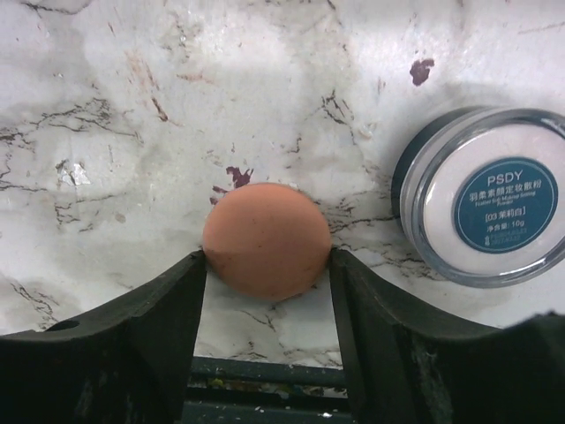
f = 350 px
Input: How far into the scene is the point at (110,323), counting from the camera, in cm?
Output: Roughly 7.5 cm
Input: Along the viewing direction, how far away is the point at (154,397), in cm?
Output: Roughly 7.8 cm
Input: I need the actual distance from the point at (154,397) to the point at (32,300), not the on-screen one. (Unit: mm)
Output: Roughly 123 mm
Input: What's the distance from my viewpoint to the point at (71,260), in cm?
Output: Roughly 15.4 cm
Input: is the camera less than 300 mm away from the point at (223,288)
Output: Yep
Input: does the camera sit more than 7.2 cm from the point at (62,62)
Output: Yep
